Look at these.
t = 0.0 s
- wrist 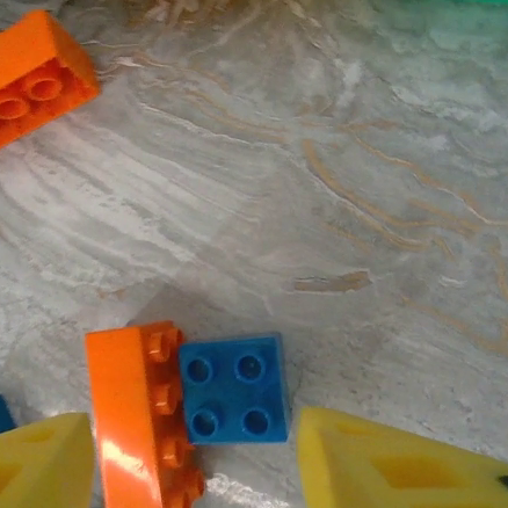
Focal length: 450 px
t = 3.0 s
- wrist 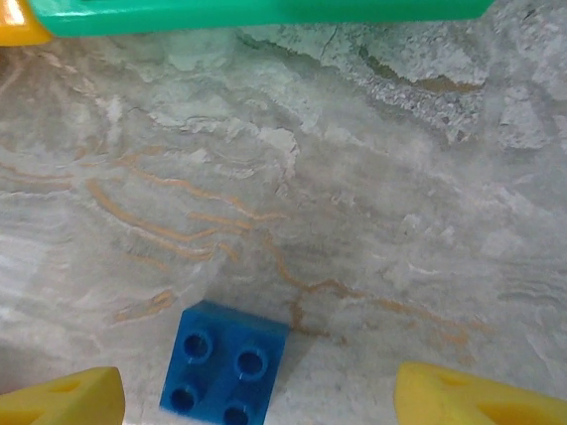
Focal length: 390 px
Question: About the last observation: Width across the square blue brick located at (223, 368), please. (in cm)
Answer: Approximately 3.1 centimeters.

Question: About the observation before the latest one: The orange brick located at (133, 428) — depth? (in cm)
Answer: It's about 13.6 centimeters away.

